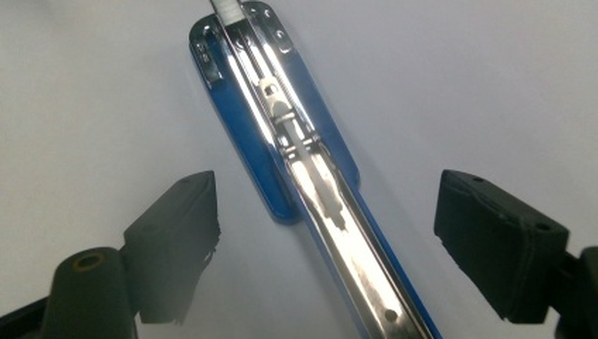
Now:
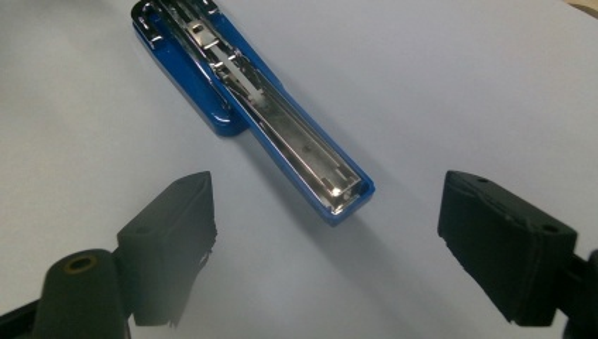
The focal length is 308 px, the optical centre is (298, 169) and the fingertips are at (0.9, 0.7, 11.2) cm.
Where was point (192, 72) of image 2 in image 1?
[253, 131]
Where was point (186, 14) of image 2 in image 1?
[258, 63]
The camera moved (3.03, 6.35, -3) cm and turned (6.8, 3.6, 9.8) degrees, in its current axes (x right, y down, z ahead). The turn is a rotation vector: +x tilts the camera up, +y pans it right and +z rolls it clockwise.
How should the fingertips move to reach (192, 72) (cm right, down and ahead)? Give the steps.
Match in image 1: (253, 131)
Lens distortion: small
With the camera's turn undone = (253, 131) rotated by (-6.8, -3.6, -9.8) degrees = (231, 177)
Parallax in y = 177 − 72 = 105 px
Pixels from centre = 177 − 169 = 8 px
Depth = (focal length × move down − pixels from centre × move ahead) / parallax = (308 × 6.35 − 8 × (-3)) / 105 = (1955.8 − (-24)) / 105 = 1979.8 / 105 = 18.9 cm
Right of the camera = (x − centre x) × depth / focal length = (192 − 298) × 18.9 / 308 = -6.5 cm
Down from the camera = (y − centre y) × depth / focal length = (72 − 169) × 18.9 / 308 = -6.0 cm
From the fingertips = (right, down, depth) − fingertips = (-6.5, -6.0, 18.9) − (0.9, 0.7, 11.2) = (-7.4, -6.7, 7.7) cm
Is that point where the fingertips would close? no
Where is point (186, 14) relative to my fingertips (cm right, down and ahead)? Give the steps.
Match in image 1: (258, 63)
Lens distortion: small
With the camera's turn undone = (258, 63) rotated by (-6.8, -3.6, -9.8) degrees = (226, 111)
Parallax in y = 111 − 14 = 97 px
Pixels from centre = 111 − 169 = -58 px
Depth = (focal length × move down − pixels from centre × move ahead) / parallax = (308 × 6.35 − (-58) × (-3)) / 97 = (1955.8 − 174) / 97 = 1781.8 / 97 = 18.4 cm
Right of the camera = (x − centre x) × depth / focal length = (186 − 298) × 18.4 / 308 = -6.7 cm
Down from the camera = (y − centre y) × depth / focal length = (14 − 169) × 18.4 / 308 = -9.3 cm
From the fingertips = (right, down, depth) − fingertips = (-6.7, -9.3, 18.4) − (0.9, 0.7, 11.2) = (-7.6, -10.0, 7.2) cm
Is that point where the fingertips would close? no
